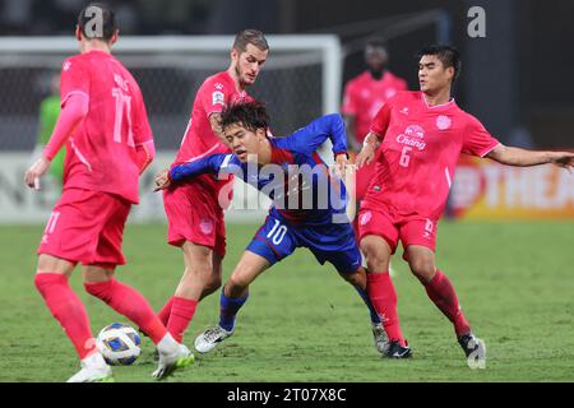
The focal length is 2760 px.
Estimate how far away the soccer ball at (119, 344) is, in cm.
1553.9
